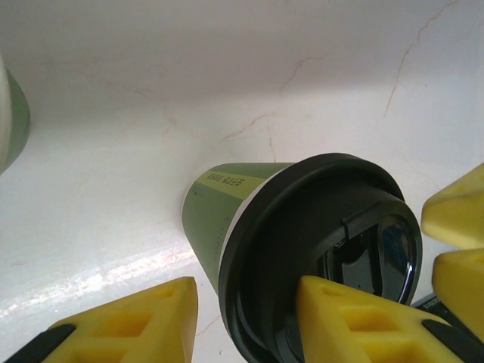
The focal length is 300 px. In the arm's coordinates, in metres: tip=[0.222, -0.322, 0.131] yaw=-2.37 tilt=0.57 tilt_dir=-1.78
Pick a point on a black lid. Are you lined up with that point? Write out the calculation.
Black lid: at (331, 218)
Going straight down, the gripper lands at: (247, 291)
Offset right in the image ≈ 0.022 m
Offset up in the image ≈ 0.023 m
Image right, in the arm's axes = (cos(yaw), sin(yaw)) = (cos(-2.37), sin(-2.37)) = (-0.717, -0.697)
Image up, in the arm's axes = (-sin(yaw), cos(yaw)) = (0.697, -0.717)
Move = offset right × image right + offset up × image up = 0.022 × (-0.717, -0.697) + 0.023 × (0.697, -0.717) = (0.000, -0.032) m
Goal = tip + move = (0.222, -0.322) + (0.000, -0.032) = (0.222, -0.354) m
Length of the move = √(0.000² + (-0.032)²) = 0.032 m
Lined up (within 0.02 m)? 0.032 ≥ 0.02, so no
